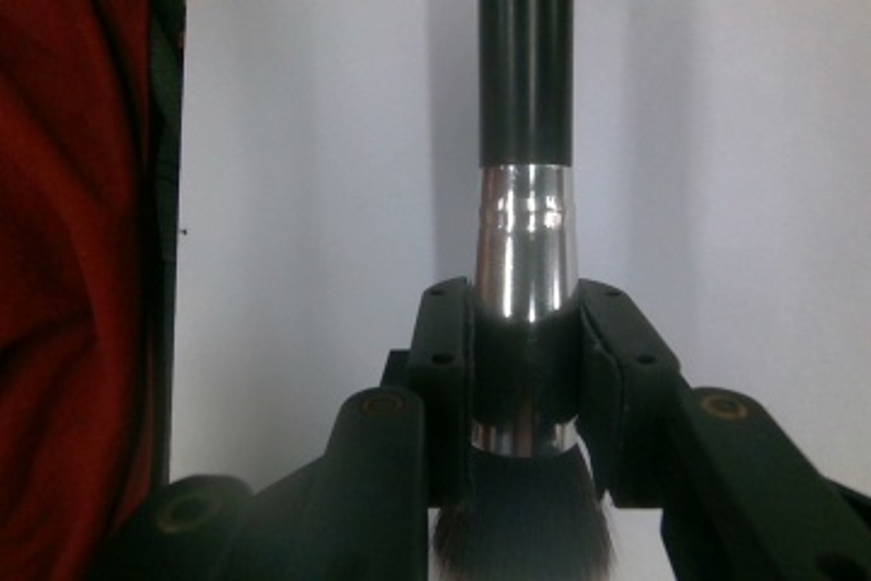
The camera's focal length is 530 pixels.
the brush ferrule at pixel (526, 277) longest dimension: 4 centimetres
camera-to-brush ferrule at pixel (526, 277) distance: 8 centimetres
